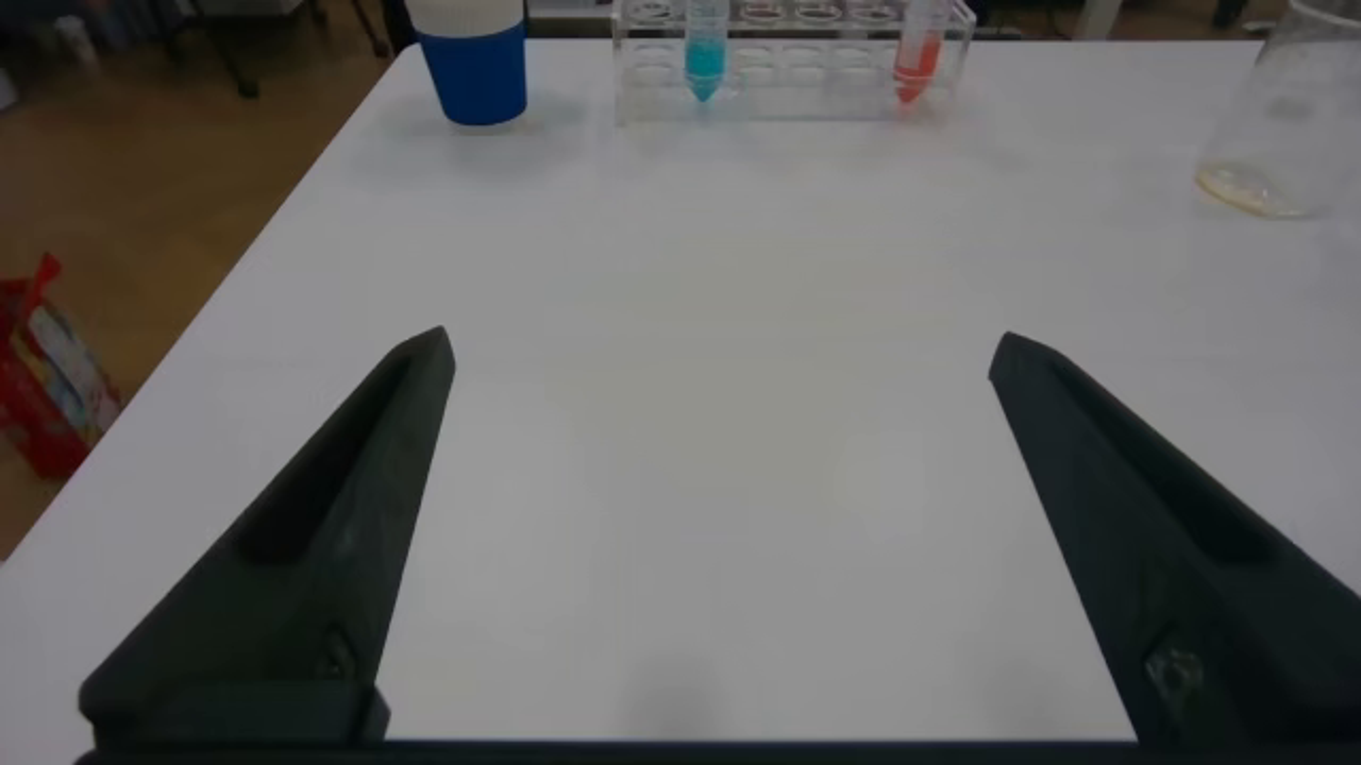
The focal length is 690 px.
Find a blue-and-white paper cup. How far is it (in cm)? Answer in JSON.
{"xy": [471, 30], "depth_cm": 42.4}
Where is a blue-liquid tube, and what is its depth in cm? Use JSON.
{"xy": [707, 66], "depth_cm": 46.3}
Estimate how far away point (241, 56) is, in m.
2.464
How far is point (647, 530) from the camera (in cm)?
25.9
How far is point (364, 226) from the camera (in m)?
0.398
